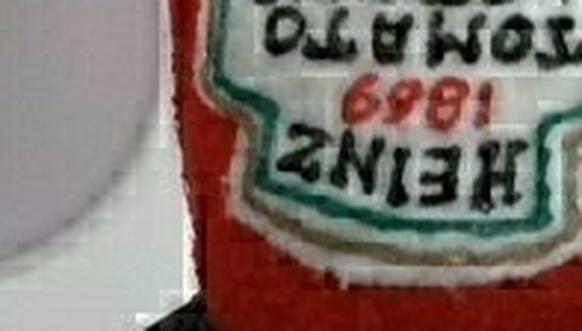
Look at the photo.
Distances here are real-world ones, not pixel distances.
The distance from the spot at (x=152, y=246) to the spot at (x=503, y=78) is 39 cm.
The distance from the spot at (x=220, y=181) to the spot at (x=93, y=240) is 38 cm.
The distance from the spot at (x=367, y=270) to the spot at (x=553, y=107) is 3 cm.
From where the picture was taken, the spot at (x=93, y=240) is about 50 cm away.
